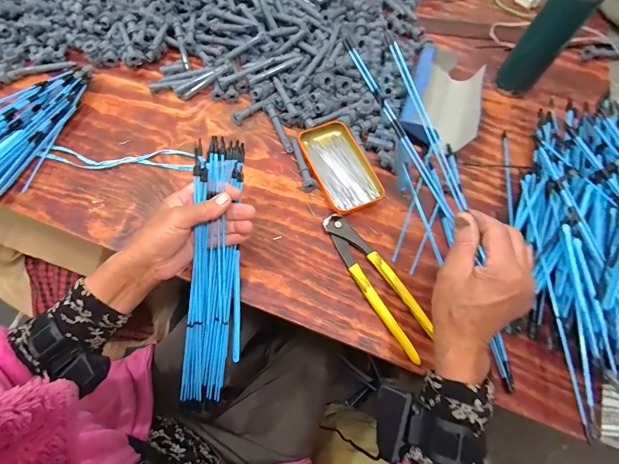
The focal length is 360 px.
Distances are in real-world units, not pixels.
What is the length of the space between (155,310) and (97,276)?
29.76 inches

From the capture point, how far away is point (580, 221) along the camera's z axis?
459 millimetres

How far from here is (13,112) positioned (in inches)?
19.51

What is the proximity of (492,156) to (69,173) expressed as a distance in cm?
64.6

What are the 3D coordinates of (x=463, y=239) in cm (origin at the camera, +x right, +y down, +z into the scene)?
(14.3, 0.7, 36.1)

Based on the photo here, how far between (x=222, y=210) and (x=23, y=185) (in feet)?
1.14

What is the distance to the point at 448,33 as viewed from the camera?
2.292 ft

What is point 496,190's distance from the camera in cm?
56.1

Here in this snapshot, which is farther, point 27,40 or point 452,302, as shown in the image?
point 27,40

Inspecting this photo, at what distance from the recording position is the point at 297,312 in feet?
1.48

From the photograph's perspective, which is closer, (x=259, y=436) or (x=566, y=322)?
(x=566, y=322)

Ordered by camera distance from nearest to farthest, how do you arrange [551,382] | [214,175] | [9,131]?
[214,175] → [551,382] → [9,131]

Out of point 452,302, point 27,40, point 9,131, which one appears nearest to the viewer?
point 452,302

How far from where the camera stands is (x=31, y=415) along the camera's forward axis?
6.08 inches

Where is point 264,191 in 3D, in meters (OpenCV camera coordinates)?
(-0.067, -0.059, 0.519)

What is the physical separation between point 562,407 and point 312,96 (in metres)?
0.51

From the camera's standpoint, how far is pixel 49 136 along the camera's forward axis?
51.8 cm

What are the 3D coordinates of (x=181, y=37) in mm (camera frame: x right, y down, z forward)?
(-225, -339, 607)

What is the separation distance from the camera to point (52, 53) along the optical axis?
58.9cm

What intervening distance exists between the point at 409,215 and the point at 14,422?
47.2 centimetres

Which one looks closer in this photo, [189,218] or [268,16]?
[189,218]

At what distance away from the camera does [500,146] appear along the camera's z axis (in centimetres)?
59.3

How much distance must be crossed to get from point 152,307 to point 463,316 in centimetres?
95.5
